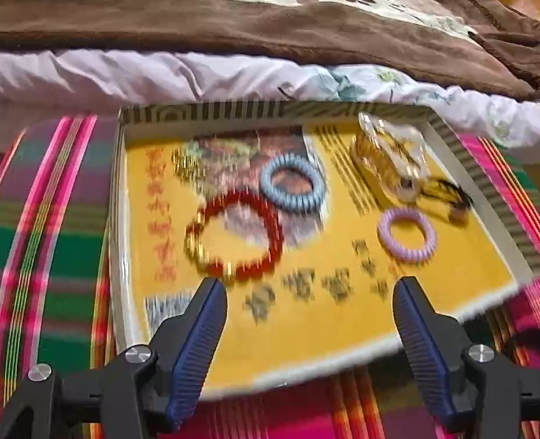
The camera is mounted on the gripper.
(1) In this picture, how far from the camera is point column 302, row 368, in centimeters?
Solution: 20.3 centimetres from the camera.
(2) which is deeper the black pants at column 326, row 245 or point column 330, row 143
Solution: This photo doesn't show any black pants.
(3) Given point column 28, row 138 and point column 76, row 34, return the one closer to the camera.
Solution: Point column 28, row 138 is nearer the lens.
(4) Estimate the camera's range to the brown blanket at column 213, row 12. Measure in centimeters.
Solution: Approximately 59.0 centimetres.
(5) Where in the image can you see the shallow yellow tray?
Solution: column 444, row 295
